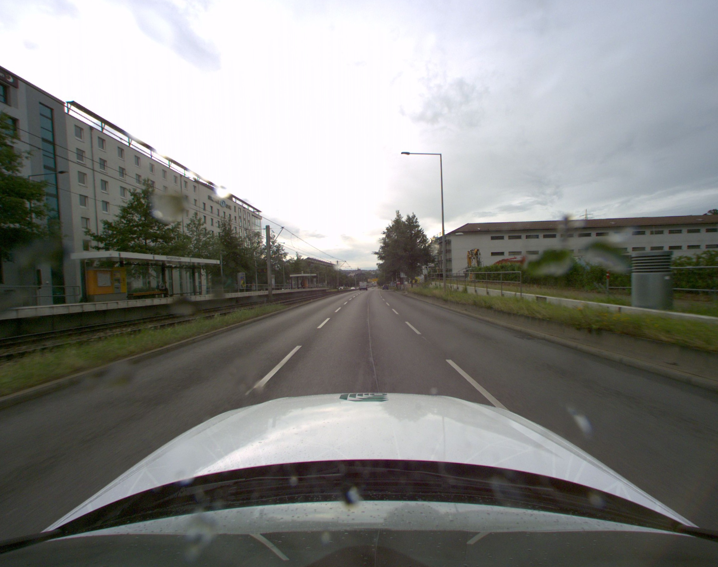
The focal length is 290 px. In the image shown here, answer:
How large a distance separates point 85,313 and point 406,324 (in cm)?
1553

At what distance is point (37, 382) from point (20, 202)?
80.4 ft

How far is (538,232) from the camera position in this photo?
60.0 meters

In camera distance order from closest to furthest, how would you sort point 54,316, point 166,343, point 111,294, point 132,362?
point 132,362 → point 166,343 → point 54,316 → point 111,294

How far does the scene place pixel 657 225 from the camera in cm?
6003

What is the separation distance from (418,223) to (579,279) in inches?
1168

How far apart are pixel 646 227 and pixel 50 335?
287 feet

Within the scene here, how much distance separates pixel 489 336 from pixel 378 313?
729 cm

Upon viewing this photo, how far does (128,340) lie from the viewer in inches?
257

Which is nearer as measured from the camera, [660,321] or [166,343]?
[660,321]

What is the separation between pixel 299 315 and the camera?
1522 centimetres

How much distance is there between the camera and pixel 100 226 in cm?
3713

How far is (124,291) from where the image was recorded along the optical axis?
1806 cm

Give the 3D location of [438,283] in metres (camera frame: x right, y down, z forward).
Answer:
(8.25, 0.05, 30.25)

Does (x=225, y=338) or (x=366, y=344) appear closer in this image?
(x=366, y=344)

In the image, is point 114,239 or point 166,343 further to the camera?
point 114,239

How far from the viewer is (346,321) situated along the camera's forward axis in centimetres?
1253

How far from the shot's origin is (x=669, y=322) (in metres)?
5.95

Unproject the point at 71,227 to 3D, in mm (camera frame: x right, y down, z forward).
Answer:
(-32926, -6335, 33380)

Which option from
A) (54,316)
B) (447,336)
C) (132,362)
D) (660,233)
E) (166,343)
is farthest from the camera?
(660,233)

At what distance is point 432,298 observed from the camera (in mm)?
23921

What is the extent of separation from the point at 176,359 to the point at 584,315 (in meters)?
9.81

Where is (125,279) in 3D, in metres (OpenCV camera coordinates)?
(-14.55, -0.24, 18.13)
